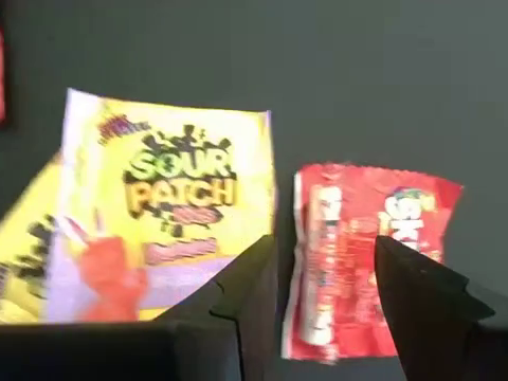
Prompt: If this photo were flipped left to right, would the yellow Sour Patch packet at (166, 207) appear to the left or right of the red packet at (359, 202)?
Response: right

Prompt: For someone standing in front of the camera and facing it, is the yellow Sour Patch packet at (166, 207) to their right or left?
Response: right

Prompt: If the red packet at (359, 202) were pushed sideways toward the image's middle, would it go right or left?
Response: left

